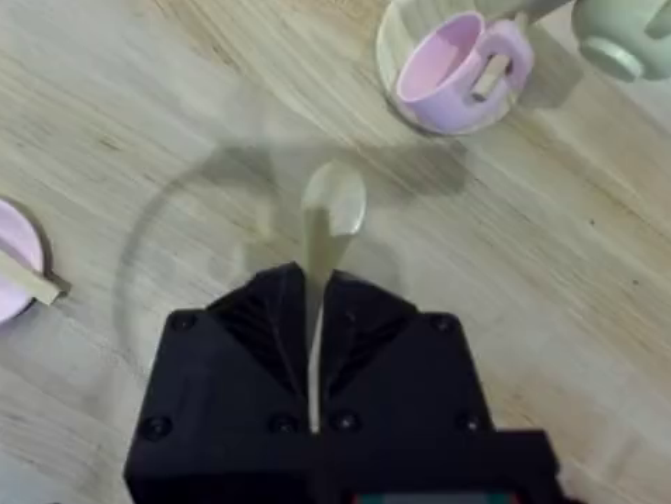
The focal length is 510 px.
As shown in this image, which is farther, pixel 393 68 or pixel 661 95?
pixel 661 95

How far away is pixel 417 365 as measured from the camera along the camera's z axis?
12.9 centimetres

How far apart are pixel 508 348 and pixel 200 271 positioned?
0.21 meters

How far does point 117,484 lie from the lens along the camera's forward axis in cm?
31.8

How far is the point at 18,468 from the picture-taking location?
1.007 feet

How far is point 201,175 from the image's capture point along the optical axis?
31.2cm

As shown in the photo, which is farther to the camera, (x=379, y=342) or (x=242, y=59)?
(x=242, y=59)

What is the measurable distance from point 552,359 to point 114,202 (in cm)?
30.7

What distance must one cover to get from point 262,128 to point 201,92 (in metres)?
0.04

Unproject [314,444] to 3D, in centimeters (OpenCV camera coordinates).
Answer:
(-0.4, 3.8, 10.3)

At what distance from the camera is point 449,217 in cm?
34.3

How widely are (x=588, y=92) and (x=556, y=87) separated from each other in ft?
0.08

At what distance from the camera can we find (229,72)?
0.31 metres

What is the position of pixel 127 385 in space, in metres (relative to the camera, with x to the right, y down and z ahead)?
(-0.130, 0.083, 0.315)

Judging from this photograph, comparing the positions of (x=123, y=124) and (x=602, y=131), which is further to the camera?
(x=602, y=131)

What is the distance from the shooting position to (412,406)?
0.12m

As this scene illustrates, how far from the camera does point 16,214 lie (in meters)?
0.28
